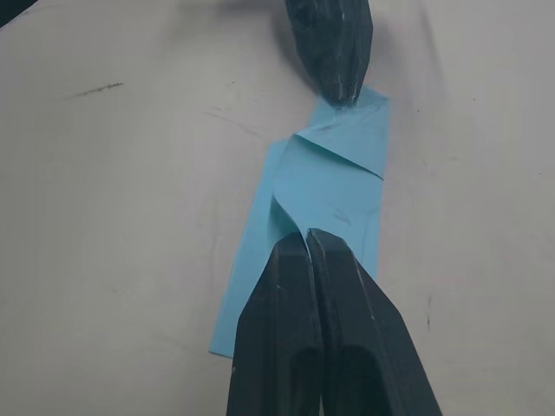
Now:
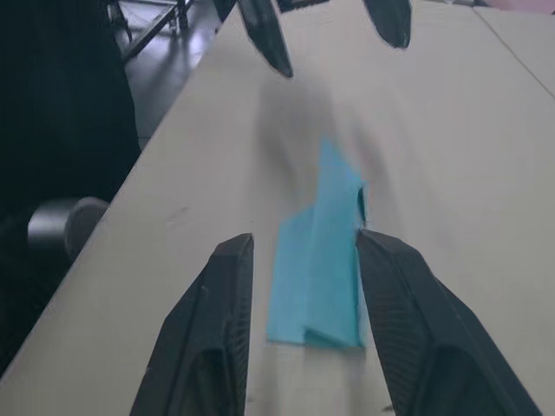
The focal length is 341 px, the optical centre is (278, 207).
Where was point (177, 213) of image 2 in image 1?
[92, 68]
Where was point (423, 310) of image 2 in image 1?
on the gripper
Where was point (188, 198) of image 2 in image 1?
[120, 50]
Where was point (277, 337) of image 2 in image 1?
[228, 323]
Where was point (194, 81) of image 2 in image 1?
out of view
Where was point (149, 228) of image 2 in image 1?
[32, 81]
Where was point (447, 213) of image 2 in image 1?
[517, 168]
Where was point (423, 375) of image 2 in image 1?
on the gripper
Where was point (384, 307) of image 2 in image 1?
on the gripper
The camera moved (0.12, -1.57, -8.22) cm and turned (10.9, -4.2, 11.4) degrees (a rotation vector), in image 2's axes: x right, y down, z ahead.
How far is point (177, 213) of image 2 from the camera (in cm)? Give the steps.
In image 1: (92, 68)
Lens distortion: small
Corrected for the turn = (92, 68) rotated by (-10.9, 4.2, -11.4) degrees = (115, 175)
Shift in x = 115 - 177 = -62 px
Pixels from centre = 115 - 278 = -163 px
Depth = (focal length × move right - pixels from centre × move ahead) / shift = (341 × 0.12 - (-163) × (-8.22)) / (-62) = (40.92 - 1339.86) / (-62) = -1298.94 / (-62) = 21.0 cm
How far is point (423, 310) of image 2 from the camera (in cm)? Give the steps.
In image 1: it moves with the camera, so can't triangulate
Estimated depth ≈ 6.2 cm
